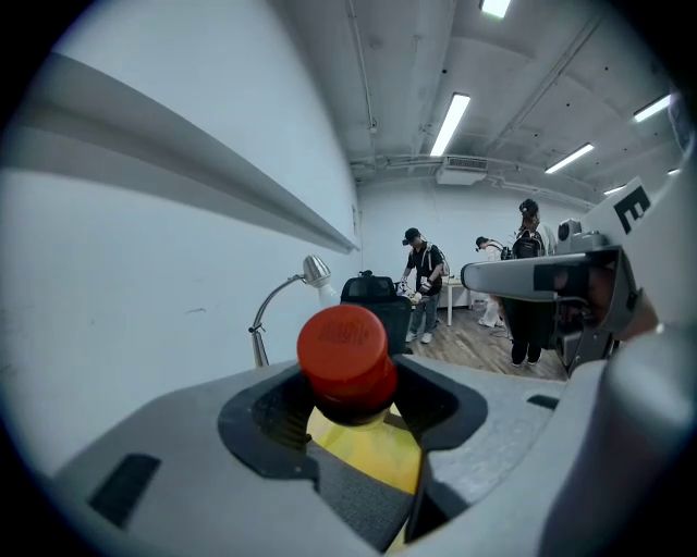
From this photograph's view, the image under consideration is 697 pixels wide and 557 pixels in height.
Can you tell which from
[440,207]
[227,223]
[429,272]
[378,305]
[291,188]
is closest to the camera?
[227,223]

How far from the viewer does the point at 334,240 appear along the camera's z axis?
2.136 meters

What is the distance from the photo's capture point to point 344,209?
6.843ft

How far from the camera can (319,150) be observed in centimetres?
116.2

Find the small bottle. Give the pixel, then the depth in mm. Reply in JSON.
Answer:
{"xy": [346, 353], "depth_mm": 70}

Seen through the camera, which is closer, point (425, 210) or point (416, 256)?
point (416, 256)

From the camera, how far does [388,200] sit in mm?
3476

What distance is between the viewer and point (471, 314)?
9.629 ft

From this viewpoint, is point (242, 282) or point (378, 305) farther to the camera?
point (378, 305)

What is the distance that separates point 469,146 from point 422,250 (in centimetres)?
275.6

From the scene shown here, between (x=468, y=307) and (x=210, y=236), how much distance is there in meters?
4.388

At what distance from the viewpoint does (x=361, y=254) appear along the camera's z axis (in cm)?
364.4

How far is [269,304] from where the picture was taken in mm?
816

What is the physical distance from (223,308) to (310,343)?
2.152 feet

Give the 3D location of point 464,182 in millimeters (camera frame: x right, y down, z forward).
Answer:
(2489, -2067, 2858)

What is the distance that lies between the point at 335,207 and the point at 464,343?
2389 mm

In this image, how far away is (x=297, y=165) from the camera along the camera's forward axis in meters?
0.818

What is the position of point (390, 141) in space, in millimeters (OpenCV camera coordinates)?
(724, -2403, 2394)
